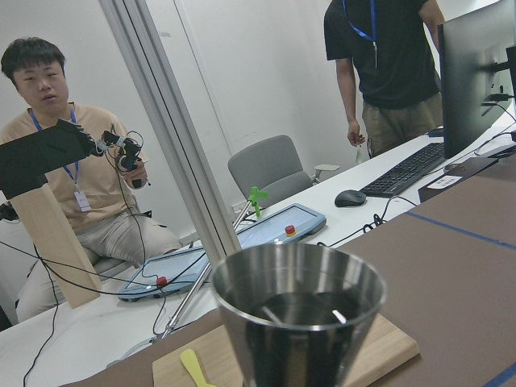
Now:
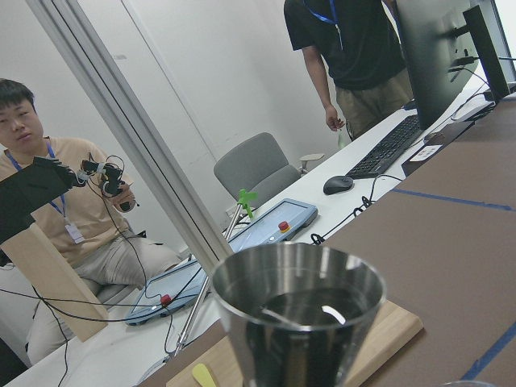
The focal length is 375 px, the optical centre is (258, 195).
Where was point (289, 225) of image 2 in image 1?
[296, 230]
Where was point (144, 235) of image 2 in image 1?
[150, 215]
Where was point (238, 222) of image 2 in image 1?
[244, 219]
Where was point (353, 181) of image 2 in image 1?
[366, 198]
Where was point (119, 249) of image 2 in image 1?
[123, 224]
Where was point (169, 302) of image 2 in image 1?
[165, 285]
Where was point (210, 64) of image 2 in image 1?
[242, 58]
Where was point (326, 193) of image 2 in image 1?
[337, 204]
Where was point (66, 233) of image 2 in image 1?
[74, 200]
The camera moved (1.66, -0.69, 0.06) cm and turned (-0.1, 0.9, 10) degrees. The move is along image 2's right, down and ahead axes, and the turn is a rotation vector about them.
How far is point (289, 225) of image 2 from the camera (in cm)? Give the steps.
In image 1: (296, 230)
Lens distortion: small
Without the rotation = (296, 230) rotated by (0.1, -0.9, -10) degrees = (296, 223)
Shift in x = 296 - 289 = 7 px, too small to triangulate
Depth: about 110.5 cm
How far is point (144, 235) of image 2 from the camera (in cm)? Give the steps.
In image 1: (150, 215)
Lens distortion: small
Without the rotation = (150, 215) rotated by (0.1, -0.9, -10) degrees = (149, 233)
Shift in x = 149 - 144 = 5 px, too small to triangulate
Depth: about 162.4 cm
